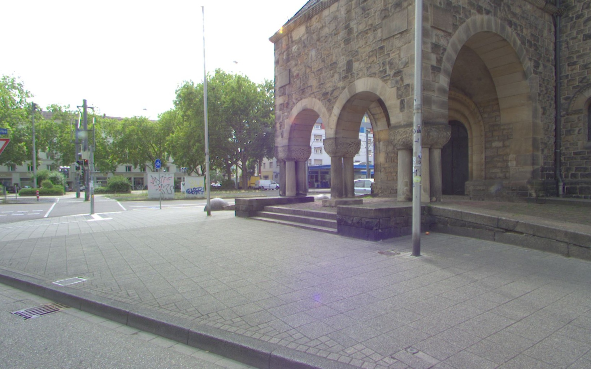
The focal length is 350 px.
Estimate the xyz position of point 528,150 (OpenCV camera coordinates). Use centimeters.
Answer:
(747, -105, 1125)

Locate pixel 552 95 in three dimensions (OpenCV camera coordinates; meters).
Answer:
(8.59, -2.87, 11.76)

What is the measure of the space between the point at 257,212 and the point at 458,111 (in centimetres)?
859

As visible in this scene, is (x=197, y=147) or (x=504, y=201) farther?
(x=197, y=147)

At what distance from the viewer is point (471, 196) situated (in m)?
12.8

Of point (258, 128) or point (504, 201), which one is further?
point (258, 128)

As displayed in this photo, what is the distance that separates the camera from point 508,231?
6632mm

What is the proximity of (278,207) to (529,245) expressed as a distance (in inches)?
296

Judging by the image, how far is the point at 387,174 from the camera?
16226mm

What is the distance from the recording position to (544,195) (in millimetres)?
11168

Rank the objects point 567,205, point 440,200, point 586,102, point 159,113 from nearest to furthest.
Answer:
point 440,200, point 567,205, point 586,102, point 159,113

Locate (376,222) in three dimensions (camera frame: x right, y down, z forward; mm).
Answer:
(1655, 736, 7217)

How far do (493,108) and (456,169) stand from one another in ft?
9.79

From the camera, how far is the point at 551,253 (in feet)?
19.2

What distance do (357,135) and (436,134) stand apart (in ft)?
10.9

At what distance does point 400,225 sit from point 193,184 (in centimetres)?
2531

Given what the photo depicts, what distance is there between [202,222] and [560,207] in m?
10.9

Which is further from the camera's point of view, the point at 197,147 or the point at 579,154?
the point at 197,147

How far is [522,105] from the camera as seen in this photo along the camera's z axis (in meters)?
11.3

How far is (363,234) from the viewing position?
750 centimetres

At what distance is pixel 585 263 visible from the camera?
530cm

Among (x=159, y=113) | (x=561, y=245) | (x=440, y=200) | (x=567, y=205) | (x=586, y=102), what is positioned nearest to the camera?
(x=561, y=245)

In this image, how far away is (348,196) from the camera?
11355 millimetres
